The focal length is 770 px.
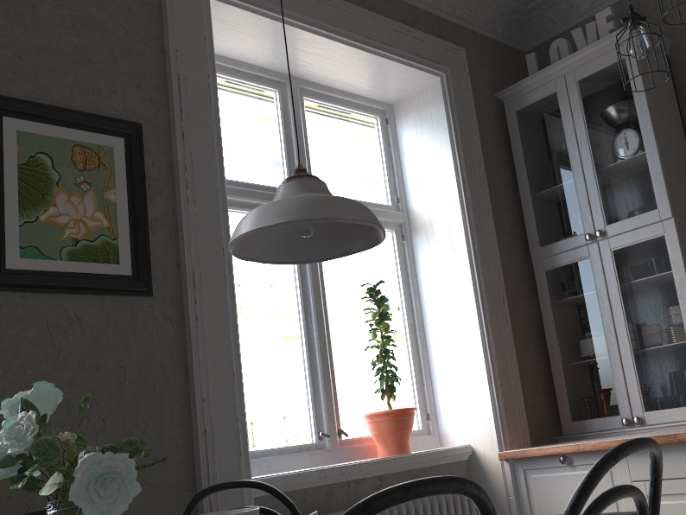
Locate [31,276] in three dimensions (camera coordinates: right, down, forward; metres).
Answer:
(-0.92, 0.06, 2.36)

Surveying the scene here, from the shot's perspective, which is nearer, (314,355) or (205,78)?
(205,78)

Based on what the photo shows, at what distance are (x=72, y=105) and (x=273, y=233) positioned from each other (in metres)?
1.04

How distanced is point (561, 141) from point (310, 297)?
5.05ft

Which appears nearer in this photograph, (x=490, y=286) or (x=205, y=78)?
(x=205, y=78)

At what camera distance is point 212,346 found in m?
2.66

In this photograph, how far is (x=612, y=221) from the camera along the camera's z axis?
363 centimetres

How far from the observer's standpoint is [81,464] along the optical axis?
113cm

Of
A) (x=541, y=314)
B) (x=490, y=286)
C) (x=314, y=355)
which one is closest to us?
(x=314, y=355)

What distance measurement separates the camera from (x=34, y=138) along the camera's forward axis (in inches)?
97.7

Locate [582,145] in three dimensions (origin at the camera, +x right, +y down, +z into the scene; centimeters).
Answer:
(120, -56, 377)

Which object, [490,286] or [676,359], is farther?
[490,286]

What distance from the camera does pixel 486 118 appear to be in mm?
4144

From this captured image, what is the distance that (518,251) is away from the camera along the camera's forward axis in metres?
4.01

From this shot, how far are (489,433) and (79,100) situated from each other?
2.26m

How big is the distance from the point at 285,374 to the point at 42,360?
17.9 feet

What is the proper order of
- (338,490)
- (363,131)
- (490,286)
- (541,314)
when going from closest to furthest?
(338,490)
(490,286)
(541,314)
(363,131)

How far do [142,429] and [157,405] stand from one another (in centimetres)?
9

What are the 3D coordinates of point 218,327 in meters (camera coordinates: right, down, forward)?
(-0.43, 0.24, 2.69)

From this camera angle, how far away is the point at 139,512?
238cm

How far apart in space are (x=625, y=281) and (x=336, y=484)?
1.65 m

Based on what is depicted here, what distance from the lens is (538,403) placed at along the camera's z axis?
3787mm

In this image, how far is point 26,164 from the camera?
244cm
